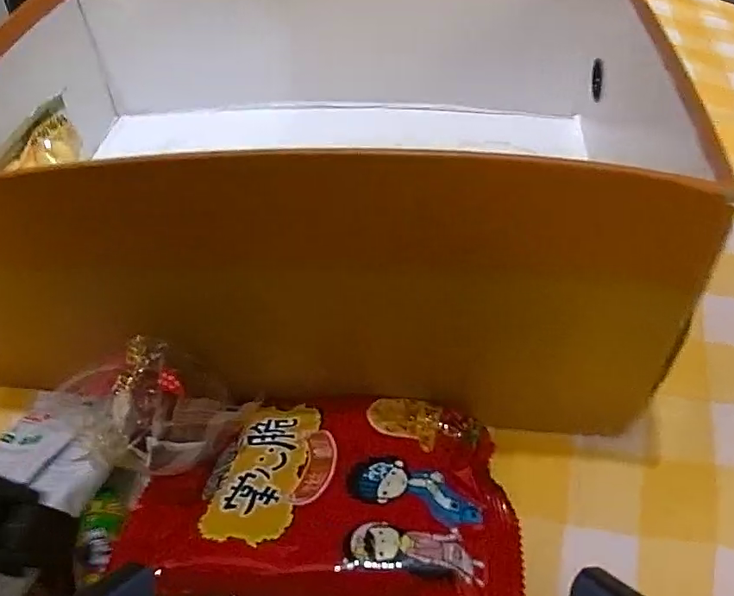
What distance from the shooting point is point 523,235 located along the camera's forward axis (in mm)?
159

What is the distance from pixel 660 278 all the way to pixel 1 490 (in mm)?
166

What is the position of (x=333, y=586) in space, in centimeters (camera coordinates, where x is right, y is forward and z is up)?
(-0.9, 15.8, -7.5)

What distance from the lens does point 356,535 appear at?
167 mm

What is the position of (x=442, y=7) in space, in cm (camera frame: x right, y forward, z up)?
(3.9, 31.7, 15.5)

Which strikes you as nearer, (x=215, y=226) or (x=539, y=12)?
(x=215, y=226)

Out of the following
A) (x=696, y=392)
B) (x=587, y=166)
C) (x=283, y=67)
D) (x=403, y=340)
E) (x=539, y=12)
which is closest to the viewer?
(x=587, y=166)

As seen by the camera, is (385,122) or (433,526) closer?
(433,526)

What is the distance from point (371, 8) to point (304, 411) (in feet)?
0.734

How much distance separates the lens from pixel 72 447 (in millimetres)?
180

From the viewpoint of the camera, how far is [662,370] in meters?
0.190

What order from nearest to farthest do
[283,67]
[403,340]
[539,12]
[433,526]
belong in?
1. [433,526]
2. [403,340]
3. [539,12]
4. [283,67]

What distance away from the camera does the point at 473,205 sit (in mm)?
155

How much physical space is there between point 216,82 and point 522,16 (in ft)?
0.585

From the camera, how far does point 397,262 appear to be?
0.565ft

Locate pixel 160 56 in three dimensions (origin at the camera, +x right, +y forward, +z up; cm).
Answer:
(-12.1, 35.7, 14.9)

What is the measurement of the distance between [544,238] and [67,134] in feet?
0.667

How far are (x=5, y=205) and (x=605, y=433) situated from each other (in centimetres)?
21.3

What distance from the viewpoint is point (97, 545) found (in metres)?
0.167

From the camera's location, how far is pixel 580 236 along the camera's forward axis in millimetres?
156

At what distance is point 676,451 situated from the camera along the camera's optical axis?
21.3cm

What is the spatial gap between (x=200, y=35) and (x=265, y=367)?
0.228 m

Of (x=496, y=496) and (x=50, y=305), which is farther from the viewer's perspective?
(x=50, y=305)
